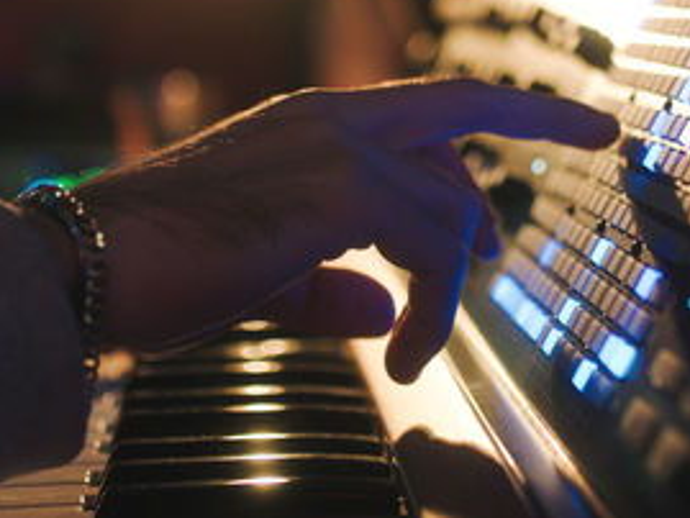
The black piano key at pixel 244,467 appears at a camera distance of 34.2 cm.
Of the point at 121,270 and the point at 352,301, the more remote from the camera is the point at 352,301.
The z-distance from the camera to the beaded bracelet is 31.4 cm.
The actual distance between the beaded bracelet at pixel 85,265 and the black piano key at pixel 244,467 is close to 8.1 cm.
